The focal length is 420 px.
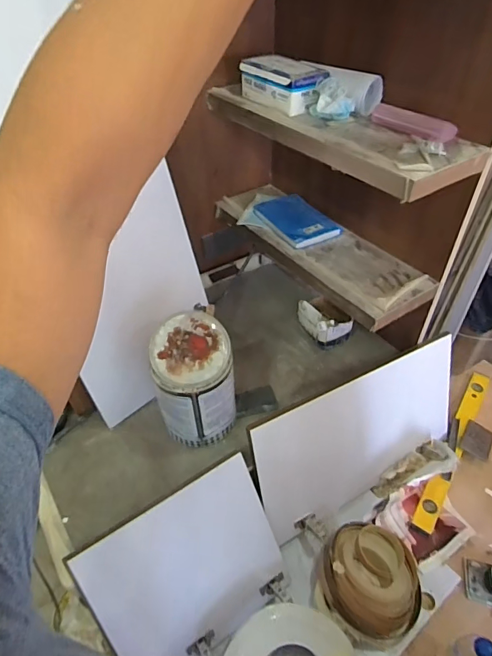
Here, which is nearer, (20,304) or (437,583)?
(20,304)

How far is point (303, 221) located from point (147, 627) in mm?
954

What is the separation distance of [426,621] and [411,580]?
0.271 ft

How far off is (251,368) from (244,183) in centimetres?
53.5

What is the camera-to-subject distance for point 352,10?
2.733 ft

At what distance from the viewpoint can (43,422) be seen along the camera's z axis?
0.21 m

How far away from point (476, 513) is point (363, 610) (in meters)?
0.48

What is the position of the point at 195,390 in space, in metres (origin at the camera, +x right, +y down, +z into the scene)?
(-0.096, 0.119, 0.794)

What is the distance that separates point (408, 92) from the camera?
81.3 cm

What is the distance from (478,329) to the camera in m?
1.83

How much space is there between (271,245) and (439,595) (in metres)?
0.89

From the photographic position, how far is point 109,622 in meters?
0.74

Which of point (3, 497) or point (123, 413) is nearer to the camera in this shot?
point (3, 497)

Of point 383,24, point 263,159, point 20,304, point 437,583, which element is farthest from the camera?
point 263,159

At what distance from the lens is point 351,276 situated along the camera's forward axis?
3.091ft

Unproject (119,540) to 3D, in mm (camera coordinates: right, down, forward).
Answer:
(-224, 375, 742)

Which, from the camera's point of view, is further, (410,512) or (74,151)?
(410,512)

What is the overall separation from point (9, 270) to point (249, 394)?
85.2 centimetres

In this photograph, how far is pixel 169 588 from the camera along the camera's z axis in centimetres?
79.8

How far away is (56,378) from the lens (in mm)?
223

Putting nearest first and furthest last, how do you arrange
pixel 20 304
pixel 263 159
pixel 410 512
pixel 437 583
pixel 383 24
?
pixel 20 304, pixel 383 24, pixel 437 583, pixel 410 512, pixel 263 159

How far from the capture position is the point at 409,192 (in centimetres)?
66.3

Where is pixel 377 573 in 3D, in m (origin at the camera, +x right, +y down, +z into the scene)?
(0.285, 0.532, 0.914)
